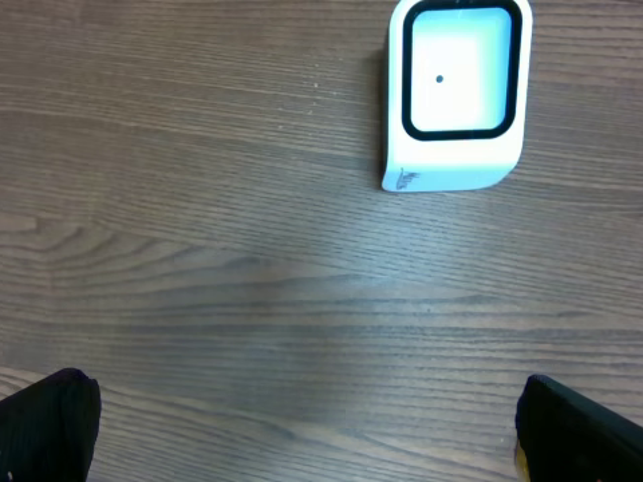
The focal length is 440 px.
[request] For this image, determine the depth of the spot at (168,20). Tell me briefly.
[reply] 360 mm from the camera.
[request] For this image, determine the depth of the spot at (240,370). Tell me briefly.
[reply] 337 mm from the camera.
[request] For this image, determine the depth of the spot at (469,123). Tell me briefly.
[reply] 283 mm from the camera.
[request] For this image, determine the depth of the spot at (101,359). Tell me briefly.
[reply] 338 mm from the camera.
